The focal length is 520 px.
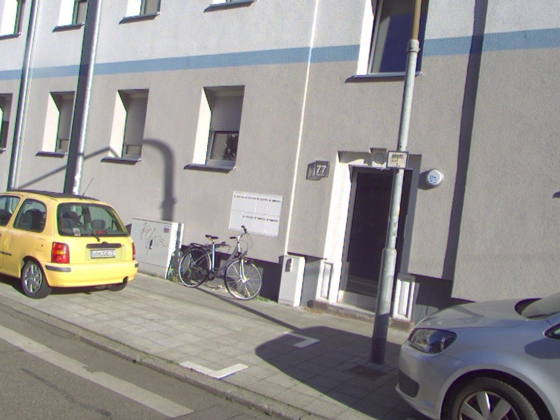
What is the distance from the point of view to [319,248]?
853cm

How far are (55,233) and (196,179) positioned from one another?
11.5ft

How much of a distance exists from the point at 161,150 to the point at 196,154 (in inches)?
35.9

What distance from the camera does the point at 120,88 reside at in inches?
447

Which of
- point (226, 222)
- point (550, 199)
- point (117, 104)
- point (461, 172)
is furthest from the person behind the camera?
point (117, 104)

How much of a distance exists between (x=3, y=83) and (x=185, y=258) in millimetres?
8450

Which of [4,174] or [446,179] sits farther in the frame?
[4,174]

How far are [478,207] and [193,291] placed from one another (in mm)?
4736

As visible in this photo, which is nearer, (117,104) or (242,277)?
(242,277)

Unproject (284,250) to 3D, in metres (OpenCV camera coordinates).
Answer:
(0.07, 0.68, 8.81)

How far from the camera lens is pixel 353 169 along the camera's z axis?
343 inches

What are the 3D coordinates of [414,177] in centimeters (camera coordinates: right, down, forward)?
(202, -47, 783)

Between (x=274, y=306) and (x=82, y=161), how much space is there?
601 centimetres

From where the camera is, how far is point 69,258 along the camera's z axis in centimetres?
673

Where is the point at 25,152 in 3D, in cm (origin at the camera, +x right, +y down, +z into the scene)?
(-653, -140, 1308)

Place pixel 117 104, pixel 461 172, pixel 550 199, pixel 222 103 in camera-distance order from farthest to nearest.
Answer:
1. pixel 117 104
2. pixel 222 103
3. pixel 461 172
4. pixel 550 199

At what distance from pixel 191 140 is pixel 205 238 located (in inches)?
74.6

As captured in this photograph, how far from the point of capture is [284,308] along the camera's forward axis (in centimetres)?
843

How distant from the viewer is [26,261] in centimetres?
710

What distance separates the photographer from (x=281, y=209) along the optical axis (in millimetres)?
8947

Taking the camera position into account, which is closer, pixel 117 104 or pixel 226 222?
pixel 226 222

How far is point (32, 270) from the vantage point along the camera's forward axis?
6898 mm

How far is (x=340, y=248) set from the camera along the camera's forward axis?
8.57m
